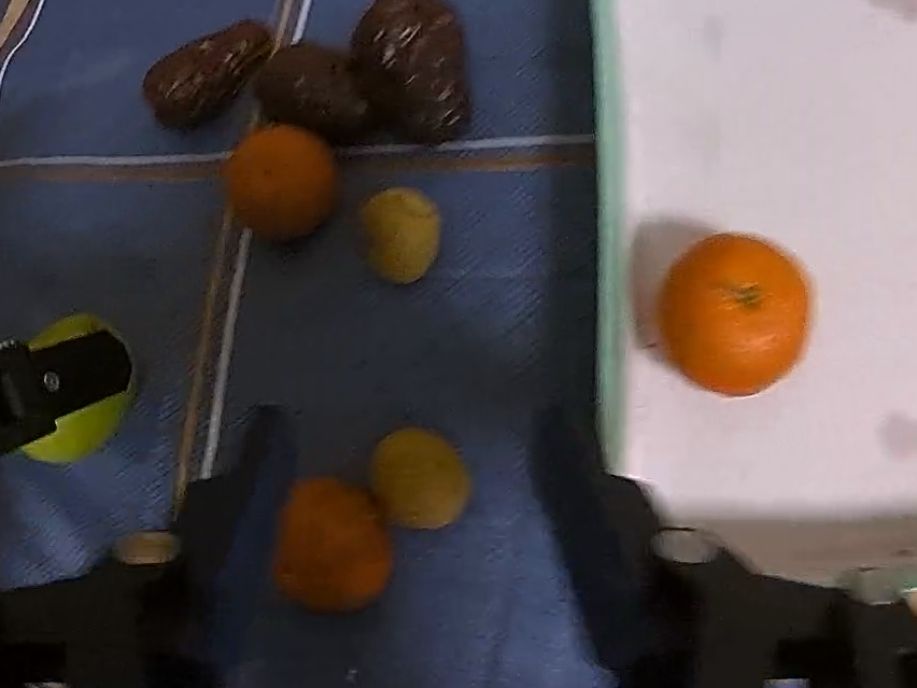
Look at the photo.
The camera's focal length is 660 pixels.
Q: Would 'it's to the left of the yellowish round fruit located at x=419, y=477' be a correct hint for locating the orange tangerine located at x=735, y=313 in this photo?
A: no
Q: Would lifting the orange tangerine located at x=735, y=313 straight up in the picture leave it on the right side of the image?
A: yes
